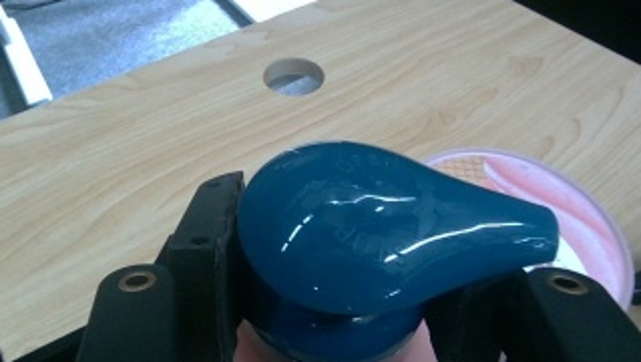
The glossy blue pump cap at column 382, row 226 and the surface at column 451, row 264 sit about 0.5 inches from each other.
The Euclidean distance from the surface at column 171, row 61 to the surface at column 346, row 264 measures 13.4 inches.
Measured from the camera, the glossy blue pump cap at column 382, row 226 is 2.9 inches away.
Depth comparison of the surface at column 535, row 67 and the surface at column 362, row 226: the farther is the surface at column 535, row 67.
